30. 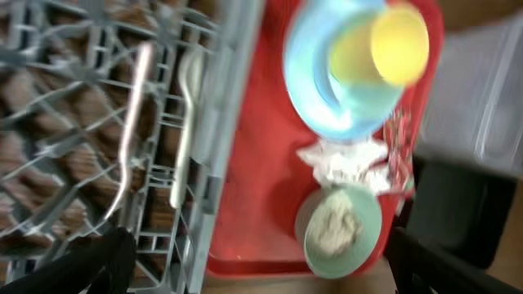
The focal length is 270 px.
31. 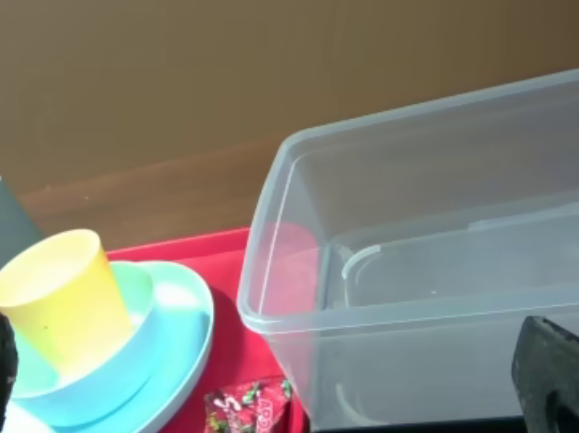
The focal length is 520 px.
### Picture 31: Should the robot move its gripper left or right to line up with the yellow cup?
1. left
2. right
1.

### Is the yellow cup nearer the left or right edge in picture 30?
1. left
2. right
2.

